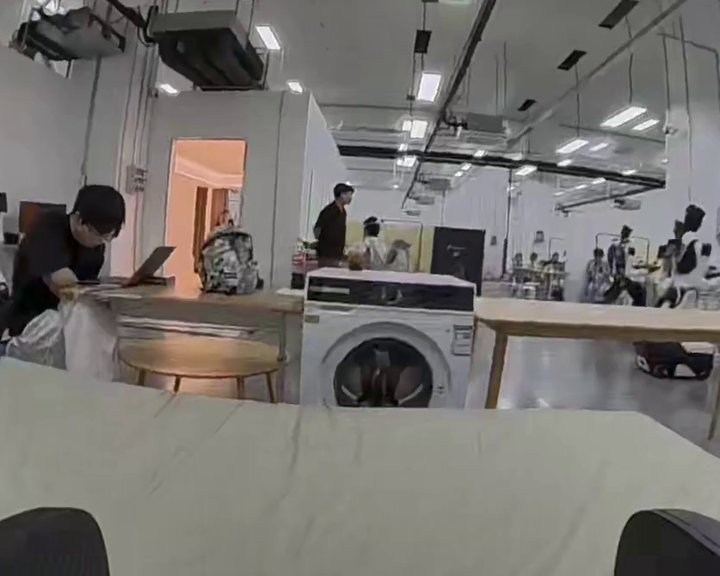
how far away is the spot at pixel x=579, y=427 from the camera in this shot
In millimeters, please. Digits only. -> 1030
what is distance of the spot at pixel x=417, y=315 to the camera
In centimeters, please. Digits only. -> 164.4
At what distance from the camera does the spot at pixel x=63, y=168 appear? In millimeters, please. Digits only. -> 5609
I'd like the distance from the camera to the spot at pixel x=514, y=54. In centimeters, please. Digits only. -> 796.3
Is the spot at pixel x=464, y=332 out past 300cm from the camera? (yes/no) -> No.
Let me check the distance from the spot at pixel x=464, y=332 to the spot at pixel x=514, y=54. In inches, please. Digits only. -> 318.0
